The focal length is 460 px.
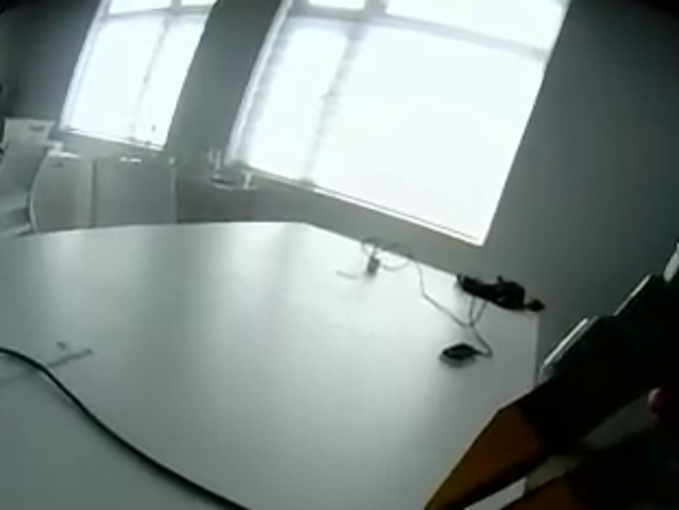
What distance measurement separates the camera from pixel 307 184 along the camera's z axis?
117.81 inches

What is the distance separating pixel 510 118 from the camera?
2410 mm

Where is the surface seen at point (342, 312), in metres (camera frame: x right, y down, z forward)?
(0.007, 0.127, 1.012)

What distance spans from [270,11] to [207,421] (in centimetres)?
343.5

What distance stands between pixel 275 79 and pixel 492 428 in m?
3.391

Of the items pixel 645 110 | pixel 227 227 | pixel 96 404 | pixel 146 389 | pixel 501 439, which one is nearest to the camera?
pixel 501 439

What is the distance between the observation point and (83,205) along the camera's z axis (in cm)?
351.3

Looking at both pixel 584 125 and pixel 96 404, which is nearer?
pixel 96 404

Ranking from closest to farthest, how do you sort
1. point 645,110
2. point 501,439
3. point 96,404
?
1. point 501,439
2. point 96,404
3. point 645,110

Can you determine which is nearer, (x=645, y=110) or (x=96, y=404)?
(x=96, y=404)

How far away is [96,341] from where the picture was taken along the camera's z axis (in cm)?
59.0

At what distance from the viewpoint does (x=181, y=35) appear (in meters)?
3.663

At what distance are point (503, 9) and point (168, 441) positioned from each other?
2.834 meters

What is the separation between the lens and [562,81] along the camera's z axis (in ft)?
7.154

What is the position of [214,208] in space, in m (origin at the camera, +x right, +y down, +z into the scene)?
(-0.830, -0.330, 2.965)

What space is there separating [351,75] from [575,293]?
195.6cm

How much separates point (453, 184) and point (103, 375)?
2.346 metres

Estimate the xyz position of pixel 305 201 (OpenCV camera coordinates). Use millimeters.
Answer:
(-226, -350, 2996)

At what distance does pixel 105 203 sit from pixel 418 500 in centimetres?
174.7

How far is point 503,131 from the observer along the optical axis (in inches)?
95.71

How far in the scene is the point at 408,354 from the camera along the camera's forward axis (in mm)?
854

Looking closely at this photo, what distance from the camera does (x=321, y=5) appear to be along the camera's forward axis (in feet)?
9.936

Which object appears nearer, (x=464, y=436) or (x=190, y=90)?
(x=464, y=436)
